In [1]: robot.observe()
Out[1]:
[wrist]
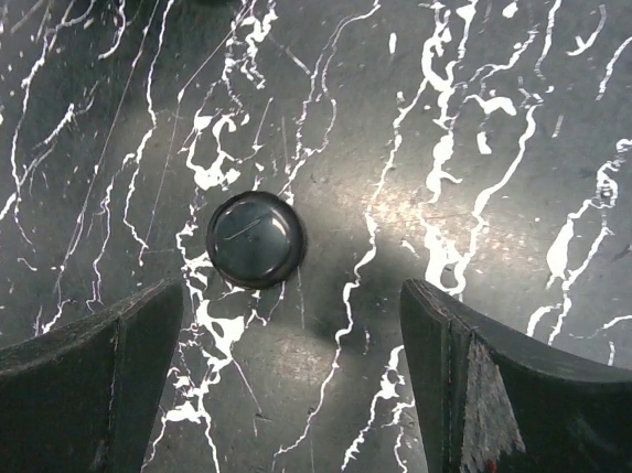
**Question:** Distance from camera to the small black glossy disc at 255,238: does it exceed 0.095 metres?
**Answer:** yes

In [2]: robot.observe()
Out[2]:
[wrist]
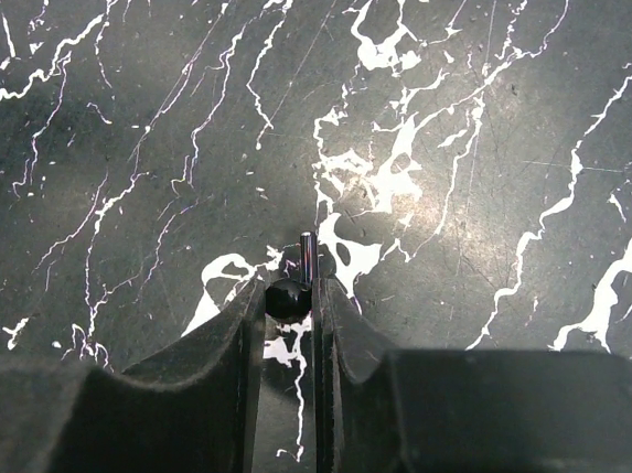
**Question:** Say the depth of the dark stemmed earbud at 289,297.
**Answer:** 0.148 metres

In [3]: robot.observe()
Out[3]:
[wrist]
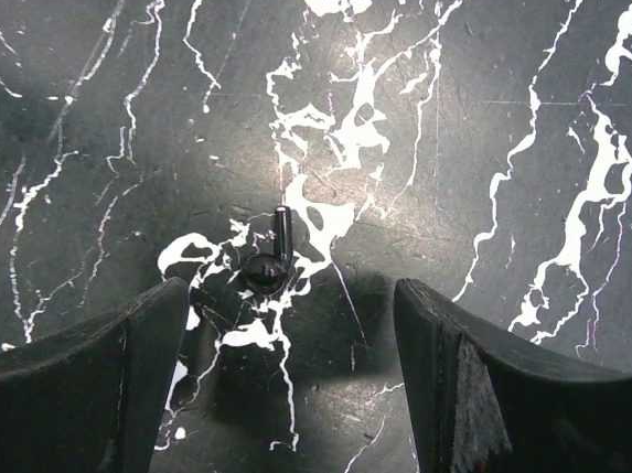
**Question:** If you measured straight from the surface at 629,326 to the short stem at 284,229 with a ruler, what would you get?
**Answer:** 0.148 metres

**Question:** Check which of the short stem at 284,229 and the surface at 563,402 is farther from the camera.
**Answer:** the short stem at 284,229

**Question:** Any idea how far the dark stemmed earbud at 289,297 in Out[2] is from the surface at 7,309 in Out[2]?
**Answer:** 0.133 metres

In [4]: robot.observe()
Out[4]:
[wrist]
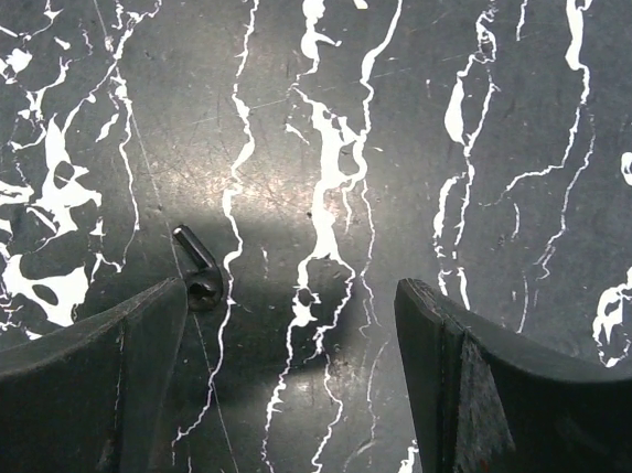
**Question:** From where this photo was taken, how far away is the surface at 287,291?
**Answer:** 0.173 metres

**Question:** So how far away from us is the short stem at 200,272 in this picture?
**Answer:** 0.165 metres

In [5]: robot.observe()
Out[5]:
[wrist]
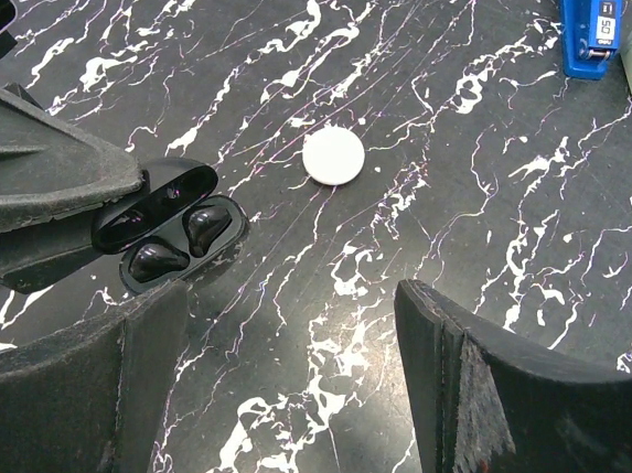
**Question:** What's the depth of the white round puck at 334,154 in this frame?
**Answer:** 0.346 metres

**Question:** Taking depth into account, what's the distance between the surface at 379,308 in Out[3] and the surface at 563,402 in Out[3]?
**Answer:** 0.113 metres

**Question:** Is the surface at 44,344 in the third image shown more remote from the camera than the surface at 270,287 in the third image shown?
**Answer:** no

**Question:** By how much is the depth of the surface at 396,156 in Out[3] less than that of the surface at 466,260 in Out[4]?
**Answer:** 0.028 metres

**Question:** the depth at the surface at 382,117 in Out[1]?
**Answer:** 0.222 metres

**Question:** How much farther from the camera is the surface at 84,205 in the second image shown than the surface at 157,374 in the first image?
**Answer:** 0.062 metres

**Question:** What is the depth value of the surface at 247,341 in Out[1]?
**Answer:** 0.229 metres

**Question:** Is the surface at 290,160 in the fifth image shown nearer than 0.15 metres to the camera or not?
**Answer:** no

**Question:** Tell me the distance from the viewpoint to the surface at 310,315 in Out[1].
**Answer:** 0.225 metres

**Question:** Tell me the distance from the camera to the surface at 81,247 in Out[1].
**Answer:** 0.241 metres

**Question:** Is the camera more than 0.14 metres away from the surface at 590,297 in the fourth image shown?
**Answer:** yes

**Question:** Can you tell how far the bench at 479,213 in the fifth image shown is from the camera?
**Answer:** 0.342 metres

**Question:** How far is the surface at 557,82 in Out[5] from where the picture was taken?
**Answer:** 0.382 metres

